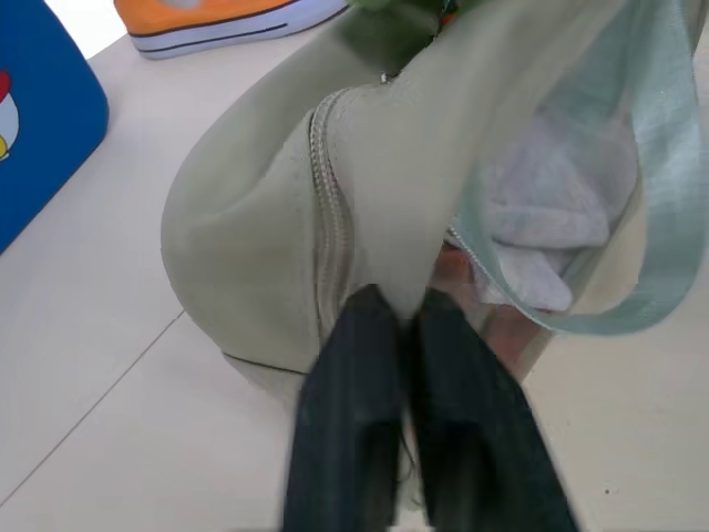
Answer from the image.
Prompt: Tell me the distance from the viewpoint to the spot at pixel 402,290.
Response: 86 mm

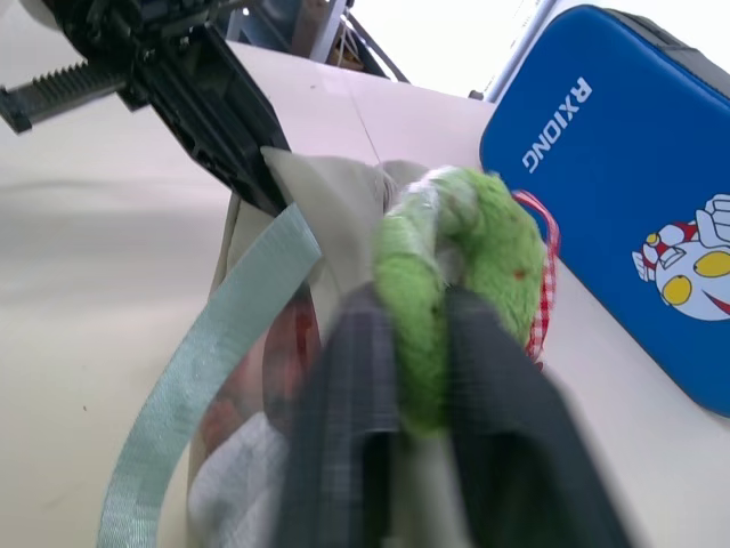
Prompt: Tell me the distance from the viewpoint to the green plush keychain at 462,244.
Response: 103 mm

